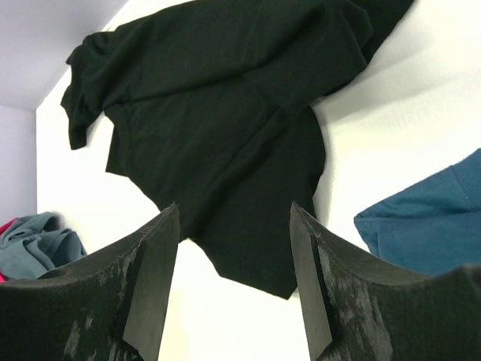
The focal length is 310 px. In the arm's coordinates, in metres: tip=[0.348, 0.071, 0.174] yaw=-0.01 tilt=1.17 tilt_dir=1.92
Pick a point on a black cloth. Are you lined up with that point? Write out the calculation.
Black cloth: pixel (206, 85)
Going straight down, the gripper lands at: (351, 219)
Gap right in the image ≈ -0.167 m
Gap up in the image ≈ 0.169 m
Image right, in the arm's axes = (cos(yaw), sin(yaw)) = (cos(-0.01), sin(-0.01)) = (1.000, -0.010)
Image up, in the arm's axes = (-sin(yaw), cos(yaw)) = (0.010, 1.000)
Move = gap right × image right + gap up × image up = -0.167 × (1.000, -0.010) + 0.169 × (0.010, 1.000) = (-0.165, 0.171) m
New position = tip + move = (0.348, 0.071) + (-0.165, 0.171) = (0.183, 0.242) m
Length of the move = √((-0.165)² + 0.171²) = 0.238 m
Lined up (within 0.02 m)? 0.238 ≥ 0.02, so no
